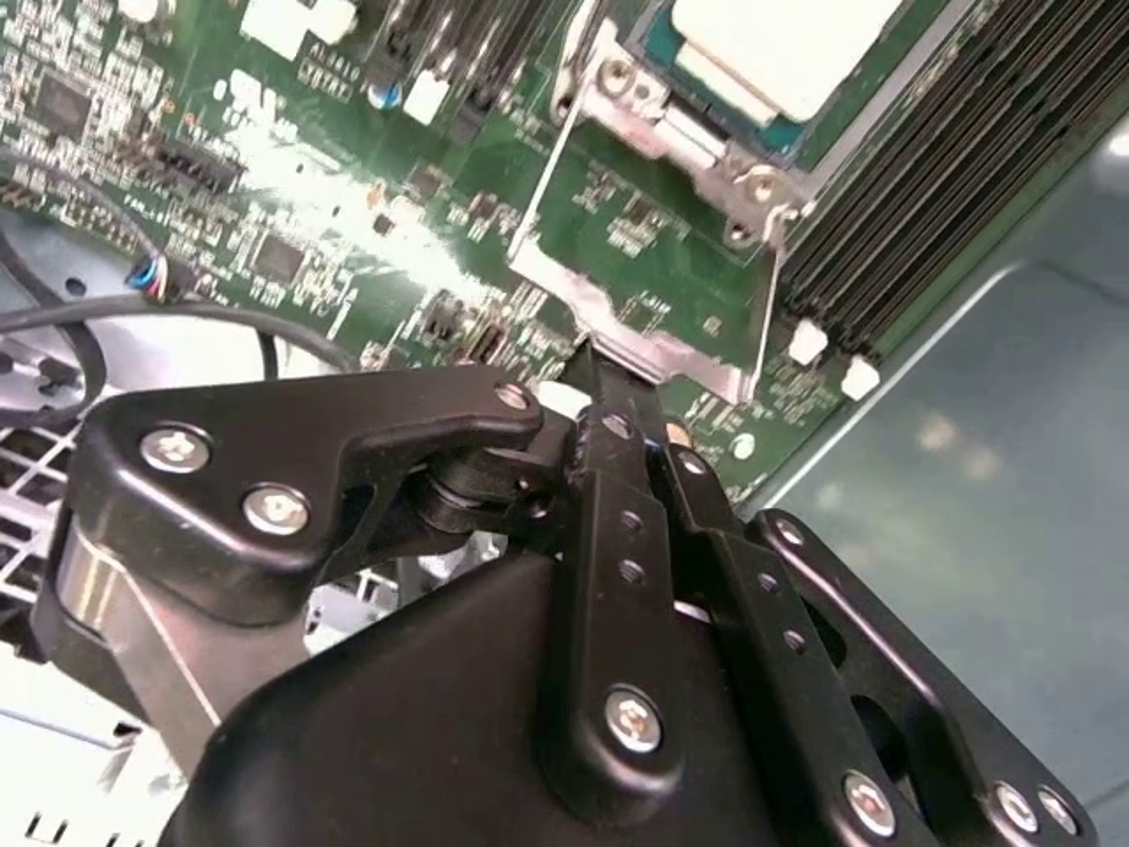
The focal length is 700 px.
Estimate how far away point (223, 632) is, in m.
0.07
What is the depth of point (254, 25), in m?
0.16
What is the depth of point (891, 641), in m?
0.10
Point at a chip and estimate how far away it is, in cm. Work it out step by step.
Pixel: (279, 260)
Edge pixels: (258, 251), (298, 268)
Span in pixels = √((298 - 258)² + (268 - 251)²) = 43 px
True span ≈ 1.1 cm
Depth = focal length · true span / span in pixels = 700 · 1.1 / 43 = 17.9 cm
